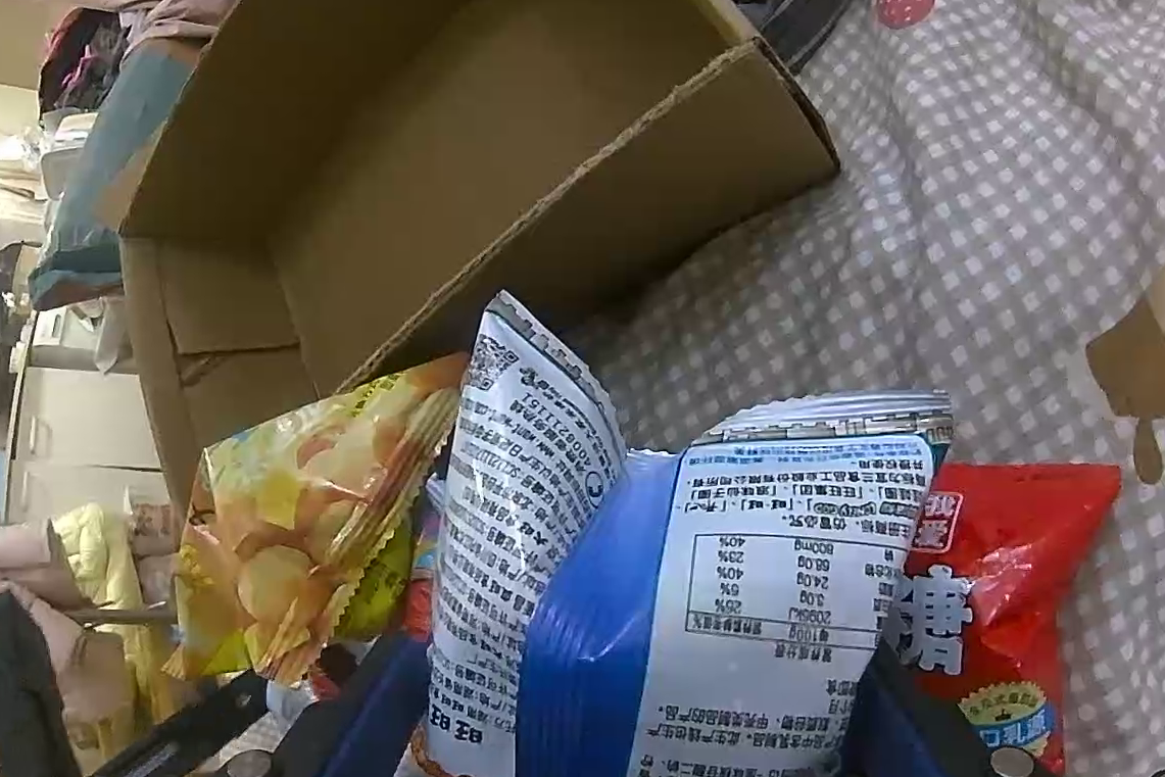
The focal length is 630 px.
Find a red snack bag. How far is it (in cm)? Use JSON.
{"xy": [1004, 536], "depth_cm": 10.3}
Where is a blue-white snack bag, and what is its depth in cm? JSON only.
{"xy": [704, 633], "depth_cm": 8.4}
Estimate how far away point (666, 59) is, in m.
0.19
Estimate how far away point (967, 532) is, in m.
0.11
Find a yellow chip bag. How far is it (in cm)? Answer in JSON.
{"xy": [295, 504], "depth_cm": 12.6}
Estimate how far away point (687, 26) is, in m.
0.18
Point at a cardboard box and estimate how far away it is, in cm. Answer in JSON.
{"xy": [477, 81], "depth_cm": 22.9}
